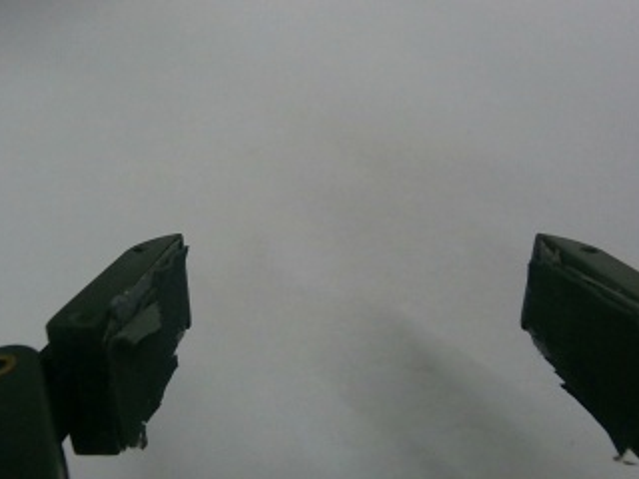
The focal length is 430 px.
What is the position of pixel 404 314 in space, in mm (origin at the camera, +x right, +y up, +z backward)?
(27, -24, -140)

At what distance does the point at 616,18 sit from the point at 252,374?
0.23 m

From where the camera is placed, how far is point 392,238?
155 millimetres

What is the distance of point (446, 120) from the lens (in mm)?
182

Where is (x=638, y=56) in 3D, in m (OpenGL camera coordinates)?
(0.141, 0.081, -0.192)

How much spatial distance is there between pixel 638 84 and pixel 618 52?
21mm

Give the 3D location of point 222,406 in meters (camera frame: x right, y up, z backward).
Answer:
(-0.029, -0.050, -0.130)

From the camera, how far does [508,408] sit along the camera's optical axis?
12.3cm

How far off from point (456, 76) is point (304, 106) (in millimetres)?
70

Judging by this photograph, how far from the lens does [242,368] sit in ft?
0.44

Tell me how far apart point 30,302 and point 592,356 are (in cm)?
17.1

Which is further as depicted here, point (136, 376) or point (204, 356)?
point (204, 356)

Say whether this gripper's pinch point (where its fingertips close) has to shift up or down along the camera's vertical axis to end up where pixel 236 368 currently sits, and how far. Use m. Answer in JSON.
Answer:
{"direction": "down", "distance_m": 0.032}

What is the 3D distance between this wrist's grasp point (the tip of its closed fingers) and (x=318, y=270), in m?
0.04

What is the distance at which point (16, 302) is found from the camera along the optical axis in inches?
6.09

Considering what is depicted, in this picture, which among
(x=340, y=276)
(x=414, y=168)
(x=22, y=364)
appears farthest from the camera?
(x=414, y=168)

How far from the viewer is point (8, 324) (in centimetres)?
15.0

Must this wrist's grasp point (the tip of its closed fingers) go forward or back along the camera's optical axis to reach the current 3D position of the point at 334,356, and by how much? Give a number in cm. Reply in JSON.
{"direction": "forward", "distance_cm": 2.3}

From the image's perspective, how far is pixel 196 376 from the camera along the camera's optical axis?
135 mm

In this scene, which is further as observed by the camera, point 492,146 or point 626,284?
point 492,146

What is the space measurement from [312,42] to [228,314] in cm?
14.6

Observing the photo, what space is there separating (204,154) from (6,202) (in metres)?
0.09

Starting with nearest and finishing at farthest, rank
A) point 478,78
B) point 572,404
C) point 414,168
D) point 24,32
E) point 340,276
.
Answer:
1. point 572,404
2. point 340,276
3. point 414,168
4. point 478,78
5. point 24,32

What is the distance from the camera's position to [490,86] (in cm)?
19.0

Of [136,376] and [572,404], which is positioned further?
[572,404]

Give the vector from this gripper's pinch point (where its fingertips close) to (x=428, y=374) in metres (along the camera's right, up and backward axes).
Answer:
(0.025, -0.032, -0.018)

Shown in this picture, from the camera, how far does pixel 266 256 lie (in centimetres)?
15.6
